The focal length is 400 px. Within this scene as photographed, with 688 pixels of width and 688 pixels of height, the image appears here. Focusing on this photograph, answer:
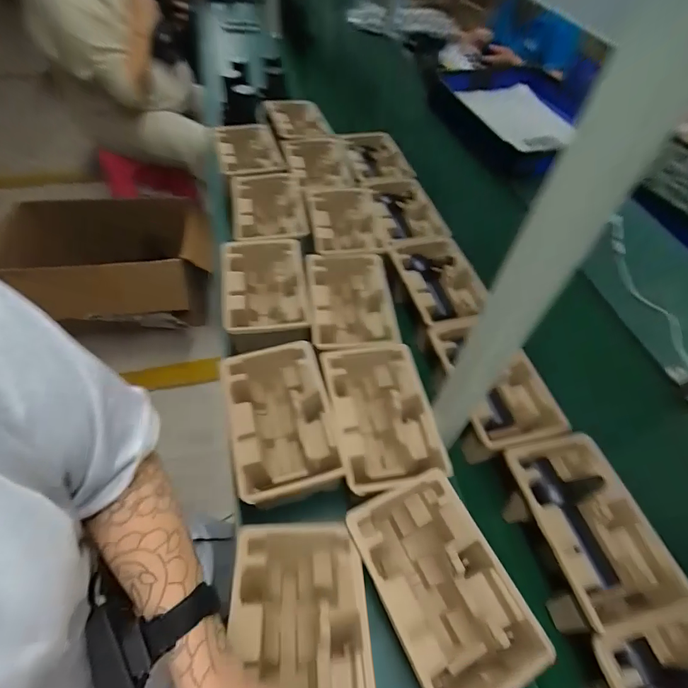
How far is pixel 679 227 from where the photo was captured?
1120 mm

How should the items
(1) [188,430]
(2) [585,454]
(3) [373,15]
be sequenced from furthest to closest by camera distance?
(3) [373,15]
(1) [188,430]
(2) [585,454]

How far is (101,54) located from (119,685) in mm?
1517

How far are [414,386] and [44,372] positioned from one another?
47.4cm

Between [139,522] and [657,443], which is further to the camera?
[657,443]

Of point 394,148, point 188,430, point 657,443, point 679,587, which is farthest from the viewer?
point 188,430

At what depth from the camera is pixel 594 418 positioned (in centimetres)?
81.5

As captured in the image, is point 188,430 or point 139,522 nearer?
point 139,522

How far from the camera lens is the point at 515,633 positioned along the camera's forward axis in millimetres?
451

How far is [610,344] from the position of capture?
2.527 ft

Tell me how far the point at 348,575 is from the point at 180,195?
1.568 metres

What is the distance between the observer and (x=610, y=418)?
80.5 cm

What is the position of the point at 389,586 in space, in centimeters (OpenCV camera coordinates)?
(5.2, 27.7, 45.6)

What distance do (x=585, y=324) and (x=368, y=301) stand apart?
42.0 cm

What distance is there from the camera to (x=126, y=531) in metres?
0.319

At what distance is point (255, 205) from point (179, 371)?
31.31 inches

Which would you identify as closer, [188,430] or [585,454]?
[585,454]

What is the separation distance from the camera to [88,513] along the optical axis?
0.307 meters

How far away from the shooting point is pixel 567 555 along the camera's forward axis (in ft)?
1.611

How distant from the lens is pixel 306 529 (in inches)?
19.68

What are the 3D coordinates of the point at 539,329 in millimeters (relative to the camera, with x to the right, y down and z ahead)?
(383, -28, 782)

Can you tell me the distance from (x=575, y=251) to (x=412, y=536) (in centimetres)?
42.5

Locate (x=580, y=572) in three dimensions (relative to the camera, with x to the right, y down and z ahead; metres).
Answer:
(0.286, 0.275, 0.482)
